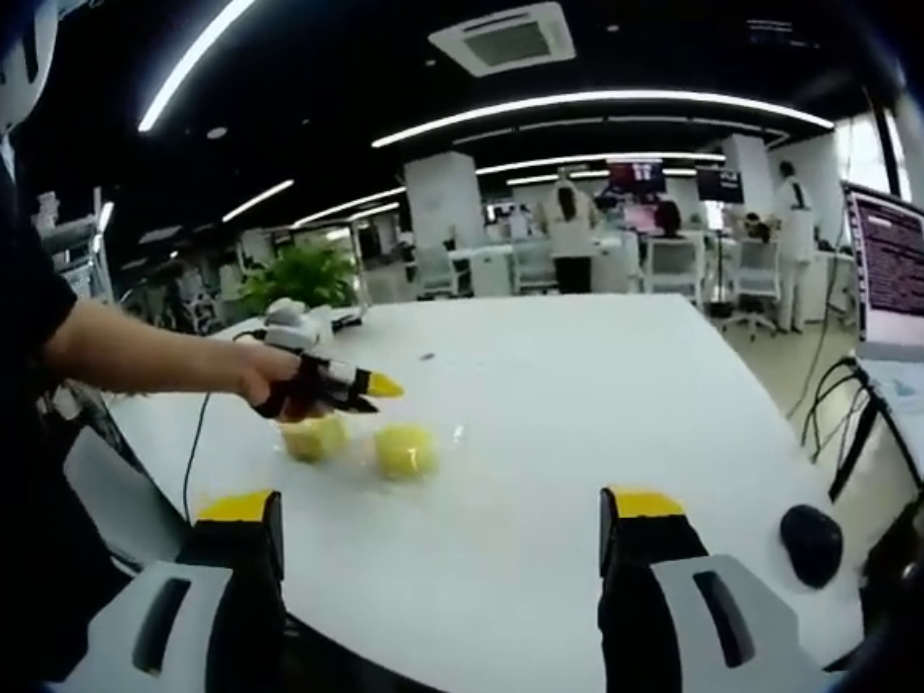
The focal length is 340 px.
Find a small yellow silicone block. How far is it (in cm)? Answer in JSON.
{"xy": [407, 451], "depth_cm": 38.1}
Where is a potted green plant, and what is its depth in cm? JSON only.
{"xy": [314, 276], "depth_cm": 91.9}
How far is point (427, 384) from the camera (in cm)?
63.9
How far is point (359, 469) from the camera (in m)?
0.42
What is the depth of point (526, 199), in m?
5.49
